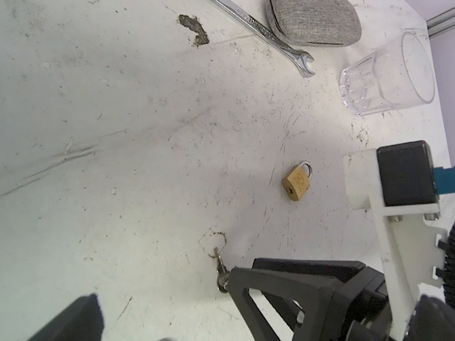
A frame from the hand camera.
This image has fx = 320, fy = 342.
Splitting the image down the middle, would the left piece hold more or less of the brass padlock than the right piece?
less

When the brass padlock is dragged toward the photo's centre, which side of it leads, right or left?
left

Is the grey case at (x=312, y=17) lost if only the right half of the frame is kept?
no

